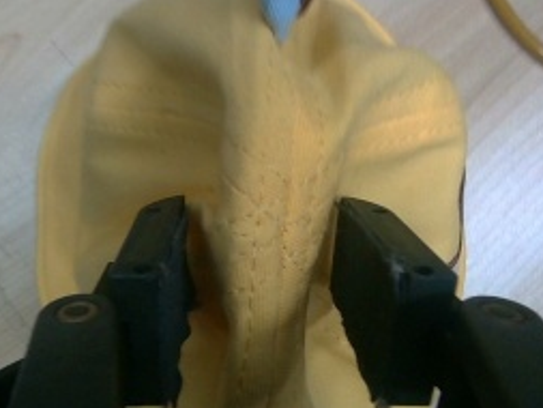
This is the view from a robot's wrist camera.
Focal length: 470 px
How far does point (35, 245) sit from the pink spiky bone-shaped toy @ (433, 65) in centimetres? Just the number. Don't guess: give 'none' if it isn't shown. none
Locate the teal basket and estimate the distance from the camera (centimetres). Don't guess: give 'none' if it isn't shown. none
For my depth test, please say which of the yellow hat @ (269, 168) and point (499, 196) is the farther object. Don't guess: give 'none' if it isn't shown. point (499, 196)
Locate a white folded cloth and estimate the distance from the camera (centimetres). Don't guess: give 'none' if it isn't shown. none
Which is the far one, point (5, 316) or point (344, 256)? point (5, 316)
